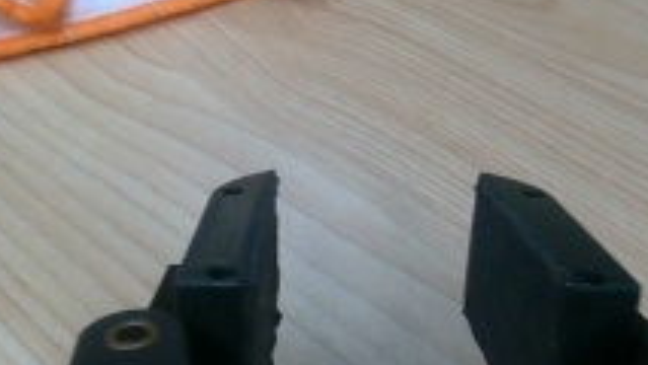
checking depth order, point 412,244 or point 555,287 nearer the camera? point 555,287
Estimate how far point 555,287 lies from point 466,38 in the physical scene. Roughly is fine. around 13 centimetres
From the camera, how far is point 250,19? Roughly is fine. around 20 centimetres
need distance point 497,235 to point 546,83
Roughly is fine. around 10 centimetres
